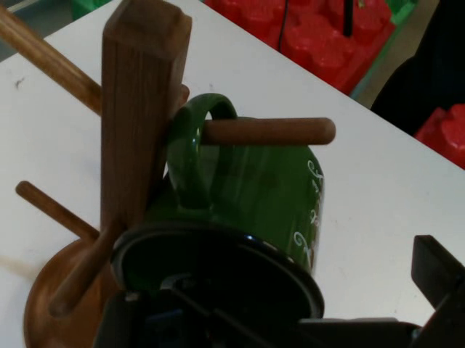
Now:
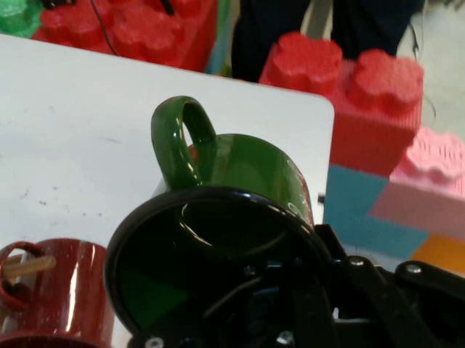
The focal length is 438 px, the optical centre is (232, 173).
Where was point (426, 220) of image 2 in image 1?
out of view
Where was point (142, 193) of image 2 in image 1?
hidden
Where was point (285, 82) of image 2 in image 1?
[447, 151]
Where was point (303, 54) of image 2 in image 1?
out of view
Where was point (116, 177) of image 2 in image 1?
hidden
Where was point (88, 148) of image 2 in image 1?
hidden
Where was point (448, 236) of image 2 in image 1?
out of view
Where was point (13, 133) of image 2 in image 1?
hidden
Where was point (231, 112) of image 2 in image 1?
[392, 165]
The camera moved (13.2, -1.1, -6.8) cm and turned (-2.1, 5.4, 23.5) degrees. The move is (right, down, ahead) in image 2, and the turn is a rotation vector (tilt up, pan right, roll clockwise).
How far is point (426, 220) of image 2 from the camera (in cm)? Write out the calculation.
Match in image 1: out of view, so can't triangulate
Estimated depth: about 96.4 cm
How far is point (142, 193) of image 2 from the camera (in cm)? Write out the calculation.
Match in image 1: hidden, so can't triangulate
Estimated depth: about 56.5 cm
